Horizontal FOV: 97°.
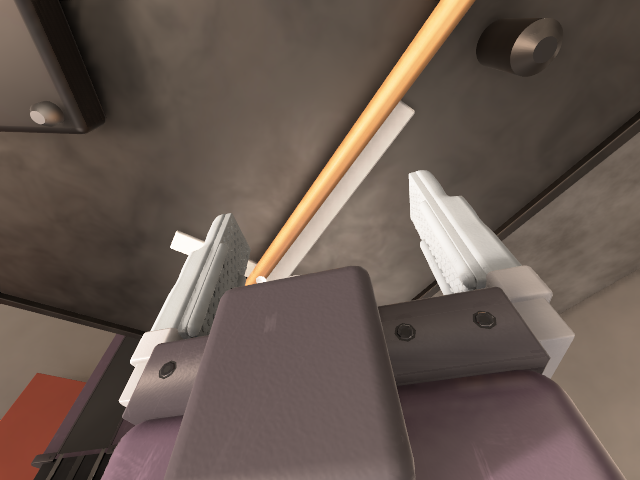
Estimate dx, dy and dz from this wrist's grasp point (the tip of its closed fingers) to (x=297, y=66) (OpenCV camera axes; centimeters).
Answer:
(-2.2, -14.4, 10.0)

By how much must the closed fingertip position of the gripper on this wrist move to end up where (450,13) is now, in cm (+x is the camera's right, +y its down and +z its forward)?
(9.8, -15.9, 5.8)

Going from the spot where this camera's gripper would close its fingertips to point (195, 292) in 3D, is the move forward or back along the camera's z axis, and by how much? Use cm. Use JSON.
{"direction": "back", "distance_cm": 4.8}

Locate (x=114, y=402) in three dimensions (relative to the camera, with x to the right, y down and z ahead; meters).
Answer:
(-0.476, 0.376, 0.655)

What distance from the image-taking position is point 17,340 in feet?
4.209

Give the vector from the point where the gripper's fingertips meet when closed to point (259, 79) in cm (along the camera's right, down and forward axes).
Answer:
(-5.8, -13.5, 10.6)

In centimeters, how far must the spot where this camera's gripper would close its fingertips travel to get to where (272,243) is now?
21.1

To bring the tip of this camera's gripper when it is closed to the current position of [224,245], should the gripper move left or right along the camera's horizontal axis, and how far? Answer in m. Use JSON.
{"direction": "left", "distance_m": 0.046}

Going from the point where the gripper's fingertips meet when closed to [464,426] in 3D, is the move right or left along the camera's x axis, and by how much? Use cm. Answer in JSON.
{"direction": "right", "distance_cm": 2.4}

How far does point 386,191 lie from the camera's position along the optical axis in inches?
13.39

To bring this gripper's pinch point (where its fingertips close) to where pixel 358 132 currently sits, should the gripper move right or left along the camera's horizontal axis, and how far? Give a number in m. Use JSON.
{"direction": "right", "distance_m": 0.035}

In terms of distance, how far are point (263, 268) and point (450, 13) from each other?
31.1cm

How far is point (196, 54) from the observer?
0.250m

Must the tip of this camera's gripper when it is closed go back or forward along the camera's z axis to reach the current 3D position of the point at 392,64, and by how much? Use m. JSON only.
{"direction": "forward", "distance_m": 0.102}

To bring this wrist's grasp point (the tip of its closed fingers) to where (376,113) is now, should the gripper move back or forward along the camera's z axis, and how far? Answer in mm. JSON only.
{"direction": "forward", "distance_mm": 100}

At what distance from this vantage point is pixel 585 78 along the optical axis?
272 millimetres

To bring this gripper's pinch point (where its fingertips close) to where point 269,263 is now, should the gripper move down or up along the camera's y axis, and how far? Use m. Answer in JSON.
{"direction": "down", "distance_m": 0.044}

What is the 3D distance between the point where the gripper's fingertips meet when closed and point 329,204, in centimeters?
18.8
